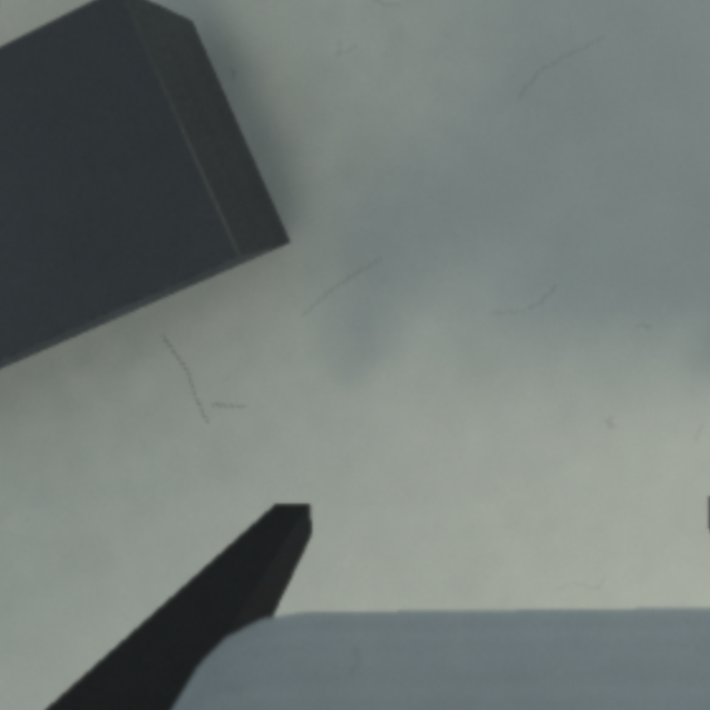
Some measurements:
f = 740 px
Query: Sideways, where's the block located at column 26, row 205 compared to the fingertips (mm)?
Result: The sideways correction needed to align the end effector with the block located at column 26, row 205 is 89mm to the left.
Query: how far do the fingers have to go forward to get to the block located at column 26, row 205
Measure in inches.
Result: Measured along the approach axis, the fingertips are short of the block located at column 26, row 205 by 0.6in.
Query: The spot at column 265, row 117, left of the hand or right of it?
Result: With the gripper as reference, the spot at column 265, row 117 sits to the left.
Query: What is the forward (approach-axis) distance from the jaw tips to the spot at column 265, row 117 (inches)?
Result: Depth-wise, along the approach, the spot at column 265, row 117 lies in front of the fingers by 1.7in.
